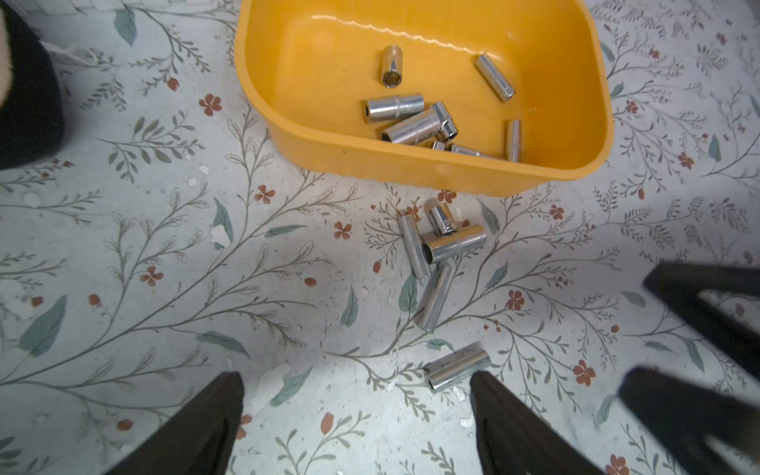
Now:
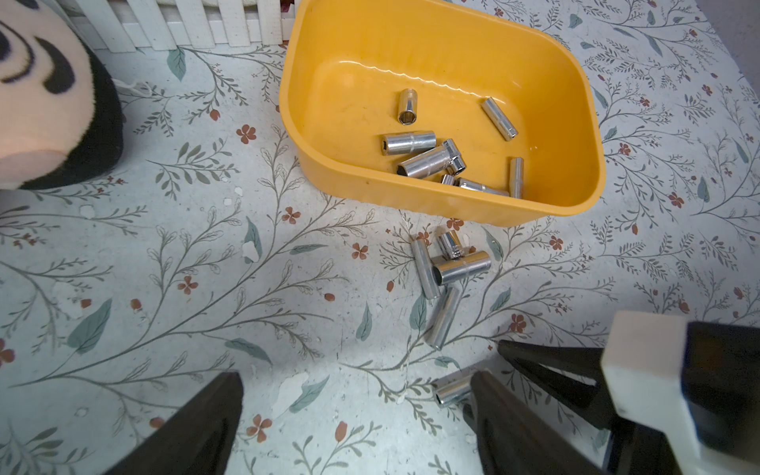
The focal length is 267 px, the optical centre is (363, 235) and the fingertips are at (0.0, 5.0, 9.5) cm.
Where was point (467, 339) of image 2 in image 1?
[461, 319]
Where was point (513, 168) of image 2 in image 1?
[510, 132]
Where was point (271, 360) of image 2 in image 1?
[248, 352]
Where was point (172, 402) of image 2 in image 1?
[141, 403]
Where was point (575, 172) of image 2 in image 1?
[580, 132]
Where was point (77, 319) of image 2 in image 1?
[28, 319]
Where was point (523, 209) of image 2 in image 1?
[522, 174]
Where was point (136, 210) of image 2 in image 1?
[88, 196]
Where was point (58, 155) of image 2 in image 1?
out of view
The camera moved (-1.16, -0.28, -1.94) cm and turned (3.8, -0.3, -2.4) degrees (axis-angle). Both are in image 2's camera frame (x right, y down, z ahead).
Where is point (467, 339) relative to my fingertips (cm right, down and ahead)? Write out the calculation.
In image 1: (461, 319)
Lens distortion: small
With the camera's turn undone = (461, 319) rotated by (-3.8, 0.3, 2.4) degrees = (461, 343)
Parallax in x = 461 - 467 = -6 px, too small to triangulate
Depth ≈ 21.3 cm
Right of the camera ≈ 8.3 cm
Down from the camera ≈ 7.8 cm
From the fingertips = (right, down, depth) - fingertips = (8.3, 7.8, 21.3) - (0.0, 5.0, 9.5) = (8.3, 2.8, 11.8) cm
Would the fingertips close on that exact spot? no
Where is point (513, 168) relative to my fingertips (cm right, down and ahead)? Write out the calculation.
In image 1: (510, 132)
Lens distortion: small, but non-square pixels can throw off triangulation
Depth ≈ 25.9 cm
Right of the camera ≈ 14.6 cm
Down from the camera ≈ -6.0 cm
From the fingertips = (right, down, depth) - fingertips = (14.6, -6.0, 25.9) - (0.0, 5.0, 9.5) = (14.6, -11.0, 16.4) cm
Would the fingertips close on that exact spot? no
